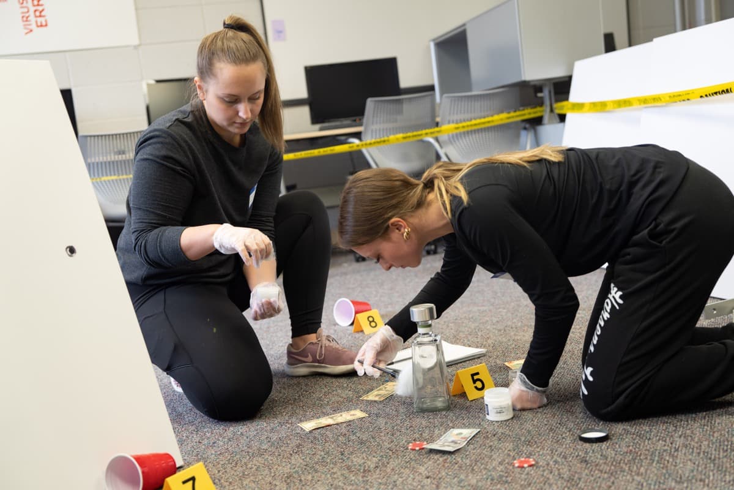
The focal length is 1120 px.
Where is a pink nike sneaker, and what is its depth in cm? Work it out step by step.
Position in the image: (320, 358)
Edge pixels: (285, 361), (356, 356)
Span in the image = √((356 - 285)² + (361 - 356)²) = 71 px
Real span ≈ 20.9 cm
Depth = focal length · real span / span in the image = 1120 · 20.9 / 71 = 329.7 cm
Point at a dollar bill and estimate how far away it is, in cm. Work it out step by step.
Position in the image: (333, 419)
Edge pixels: (301, 426), (366, 413)
Span in the image = √((366 - 301)² + (426 - 413)²) = 66 px
Real span ≈ 17.1 cm
Depth = focal length · real span / span in the image = 1120 · 17.1 / 66 = 290.2 cm
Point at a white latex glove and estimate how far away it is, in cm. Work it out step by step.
Position in the image: (243, 243)
Edge pixels: (214, 234), (272, 253)
Span in the image = √((272 - 214)² + (253 - 234)²) = 61 px
Real span ≈ 14.8 cm
Depth = focal length · real span / span in the image = 1120 · 14.8 / 61 = 271.7 cm
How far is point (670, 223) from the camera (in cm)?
261.8
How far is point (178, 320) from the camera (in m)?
3.00
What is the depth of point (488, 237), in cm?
258.9
